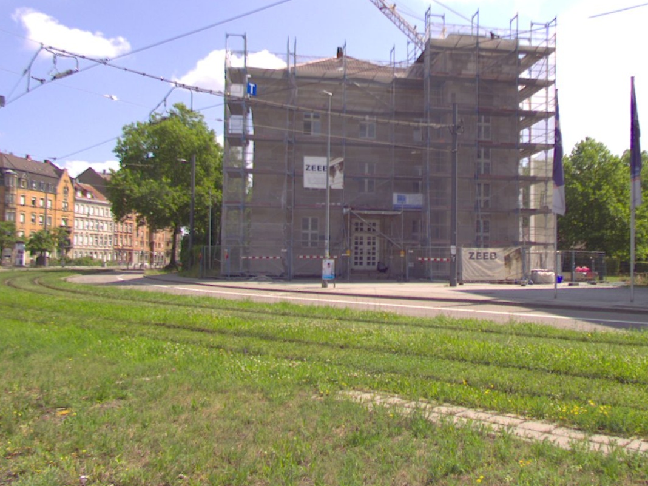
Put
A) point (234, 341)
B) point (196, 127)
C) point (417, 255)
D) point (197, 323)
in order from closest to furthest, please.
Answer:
point (234, 341)
point (197, 323)
point (417, 255)
point (196, 127)

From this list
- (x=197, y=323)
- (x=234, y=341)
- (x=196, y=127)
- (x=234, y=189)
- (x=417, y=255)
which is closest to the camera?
(x=234, y=341)

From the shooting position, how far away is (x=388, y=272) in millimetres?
38500

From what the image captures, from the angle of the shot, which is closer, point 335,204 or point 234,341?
point 234,341

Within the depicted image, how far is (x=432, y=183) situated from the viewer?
38982 mm

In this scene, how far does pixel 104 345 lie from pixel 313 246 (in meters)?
29.5

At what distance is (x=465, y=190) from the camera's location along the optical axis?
37909 mm

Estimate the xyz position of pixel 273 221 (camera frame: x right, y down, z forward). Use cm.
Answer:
(-311, -129, 3823)

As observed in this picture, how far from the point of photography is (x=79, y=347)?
370 inches

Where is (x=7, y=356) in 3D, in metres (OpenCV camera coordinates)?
(-4.42, 1.54, 8.88)

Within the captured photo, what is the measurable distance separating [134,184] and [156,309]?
4487cm

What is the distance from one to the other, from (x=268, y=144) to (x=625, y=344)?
3001cm

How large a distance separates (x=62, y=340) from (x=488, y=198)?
105 ft

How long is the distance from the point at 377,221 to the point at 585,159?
108 feet

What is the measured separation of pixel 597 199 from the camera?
57.7 metres

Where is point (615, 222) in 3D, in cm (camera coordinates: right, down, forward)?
(2918, -194, 5847)

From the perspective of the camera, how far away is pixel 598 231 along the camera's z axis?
200ft

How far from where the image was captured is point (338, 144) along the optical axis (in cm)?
3732

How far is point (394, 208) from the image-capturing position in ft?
123

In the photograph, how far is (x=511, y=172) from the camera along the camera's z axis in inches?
1505

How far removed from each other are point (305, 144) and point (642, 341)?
95.5 feet

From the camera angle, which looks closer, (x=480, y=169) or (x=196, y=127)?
(x=480, y=169)

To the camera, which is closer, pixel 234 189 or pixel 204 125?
pixel 234 189
